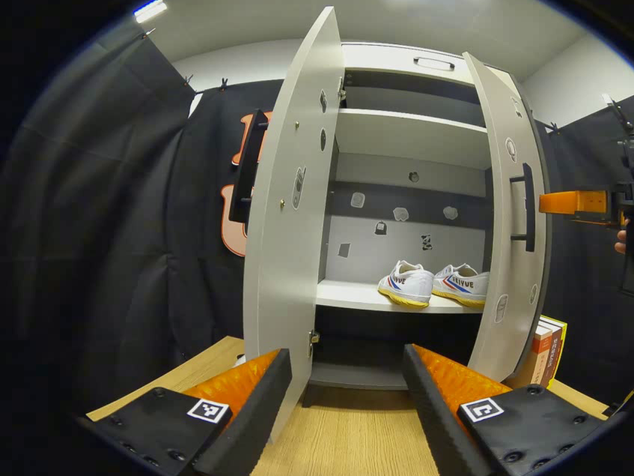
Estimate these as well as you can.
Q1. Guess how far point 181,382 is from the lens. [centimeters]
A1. 47.2 centimeters

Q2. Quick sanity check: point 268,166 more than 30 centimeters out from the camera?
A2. No

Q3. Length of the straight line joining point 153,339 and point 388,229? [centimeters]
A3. 104.6 centimeters

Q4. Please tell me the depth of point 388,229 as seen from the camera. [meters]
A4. 0.773 meters

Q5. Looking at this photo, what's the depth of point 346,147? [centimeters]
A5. 74.8 centimeters

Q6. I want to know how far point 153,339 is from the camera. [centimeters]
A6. 72.5 centimeters

